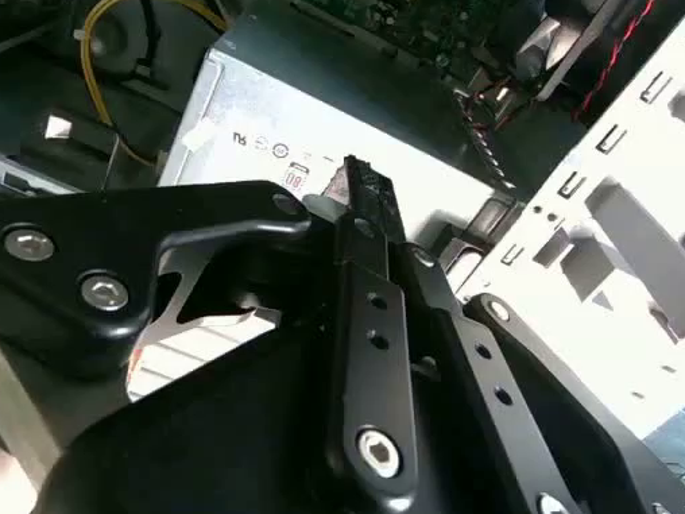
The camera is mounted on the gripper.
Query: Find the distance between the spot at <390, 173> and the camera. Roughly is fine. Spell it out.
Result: two hundred twenty-two millimetres
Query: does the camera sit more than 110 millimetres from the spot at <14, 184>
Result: yep
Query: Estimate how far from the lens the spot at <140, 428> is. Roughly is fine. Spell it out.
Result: sixty-three millimetres
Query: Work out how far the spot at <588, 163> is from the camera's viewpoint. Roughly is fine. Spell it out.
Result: two hundred four millimetres
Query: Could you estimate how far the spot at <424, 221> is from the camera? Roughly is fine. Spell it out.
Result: two hundred thirty-five millimetres
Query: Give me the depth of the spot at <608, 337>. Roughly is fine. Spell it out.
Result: four hundred eighty-seven millimetres
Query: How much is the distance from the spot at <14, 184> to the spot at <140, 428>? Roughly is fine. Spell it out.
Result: one hundred ninety-eight millimetres
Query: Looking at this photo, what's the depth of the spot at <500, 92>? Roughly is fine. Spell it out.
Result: three hundred five millimetres
